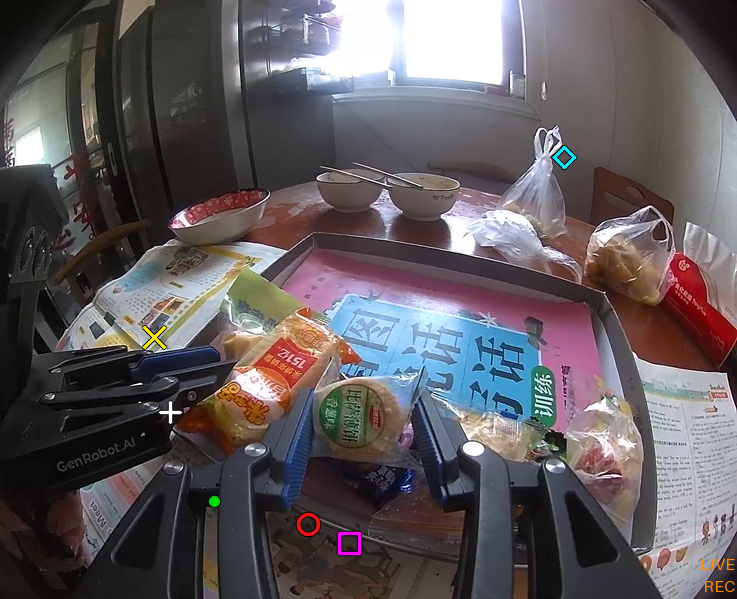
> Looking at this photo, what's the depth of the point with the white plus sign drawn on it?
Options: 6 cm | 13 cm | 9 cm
9 cm
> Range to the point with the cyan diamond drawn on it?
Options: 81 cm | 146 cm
81 cm
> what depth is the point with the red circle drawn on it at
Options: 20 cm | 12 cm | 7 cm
12 cm
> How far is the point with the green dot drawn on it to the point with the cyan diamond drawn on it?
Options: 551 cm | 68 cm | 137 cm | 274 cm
137 cm
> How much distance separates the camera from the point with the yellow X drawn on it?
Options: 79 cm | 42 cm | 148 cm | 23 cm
23 cm
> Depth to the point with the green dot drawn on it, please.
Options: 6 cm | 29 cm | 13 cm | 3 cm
6 cm
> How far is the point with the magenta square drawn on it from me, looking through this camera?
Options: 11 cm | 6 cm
11 cm
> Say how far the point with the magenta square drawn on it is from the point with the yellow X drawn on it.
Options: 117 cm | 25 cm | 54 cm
25 cm
